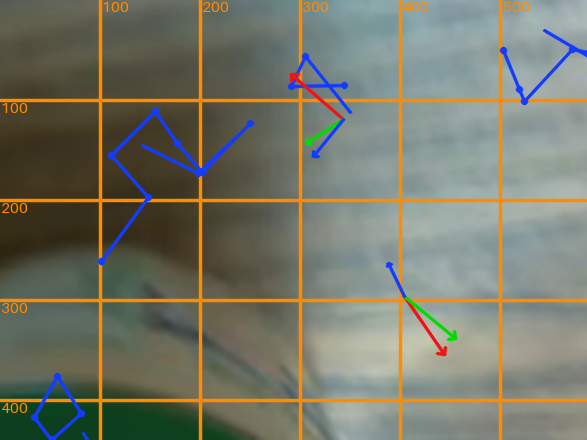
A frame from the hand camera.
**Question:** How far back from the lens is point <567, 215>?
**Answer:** It's roughly 15.0 centimetres from the lens.

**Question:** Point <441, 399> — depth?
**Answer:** Approximately 15.3 centimetres.

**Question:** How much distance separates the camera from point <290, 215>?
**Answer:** I'd say 14.5 centimetres.

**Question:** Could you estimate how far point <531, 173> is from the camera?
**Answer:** Around 14.9 centimetres.

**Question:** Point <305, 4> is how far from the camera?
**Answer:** Roughly 14.0 centimetres.

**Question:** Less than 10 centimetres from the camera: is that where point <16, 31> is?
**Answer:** No.

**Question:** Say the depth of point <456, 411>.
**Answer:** That's 15.4 centimetres.

